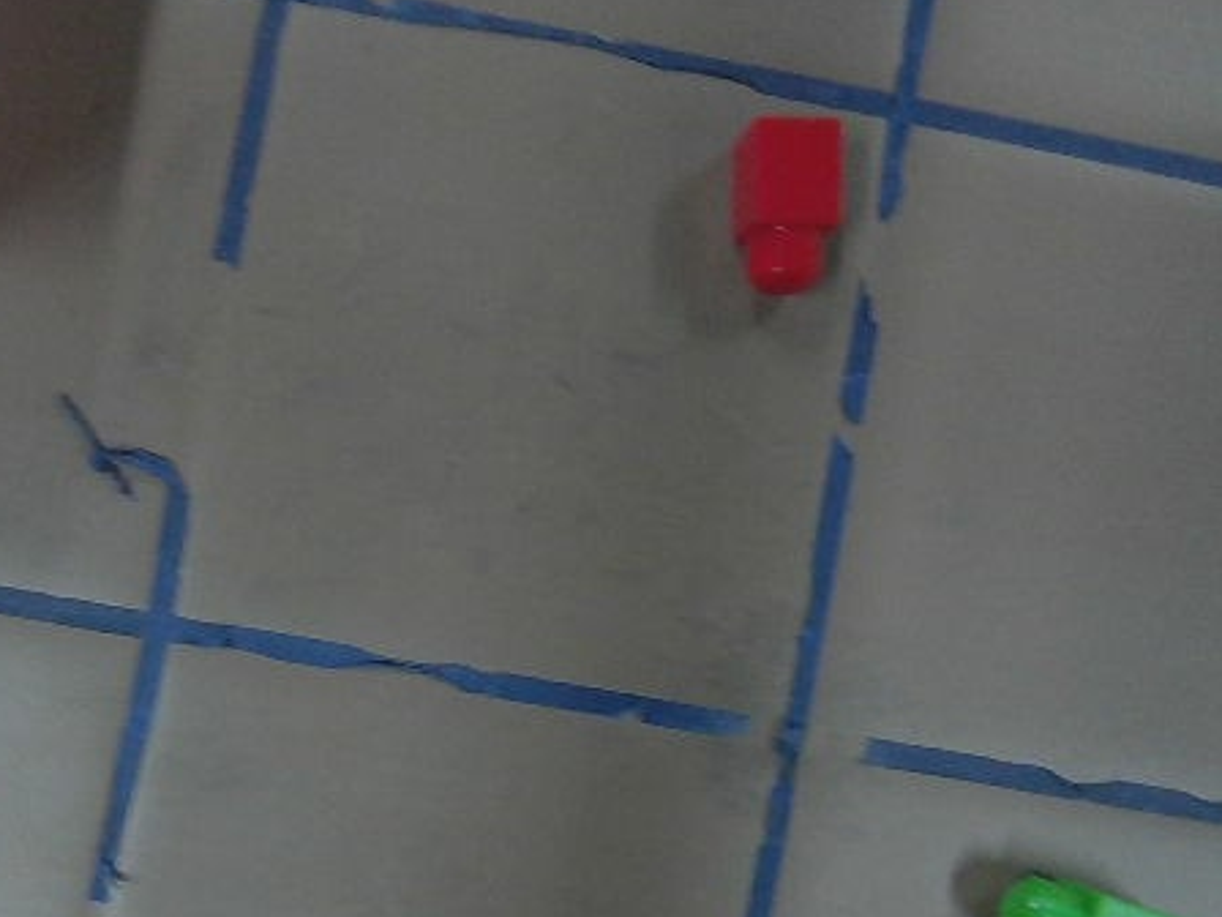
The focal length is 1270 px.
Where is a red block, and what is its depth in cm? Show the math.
Location: (786, 206)
Endpoints: (786, 118), (786, 293)
Apparent span = 293 - 118 = 175 px
Actual span ≈ 5.9 cm
Distance = focal length × actual span / apparent span = 1270 × 5.9 / 175 = 42.8 cm
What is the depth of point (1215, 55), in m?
0.484
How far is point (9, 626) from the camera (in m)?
0.463
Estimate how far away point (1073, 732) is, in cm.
48.3
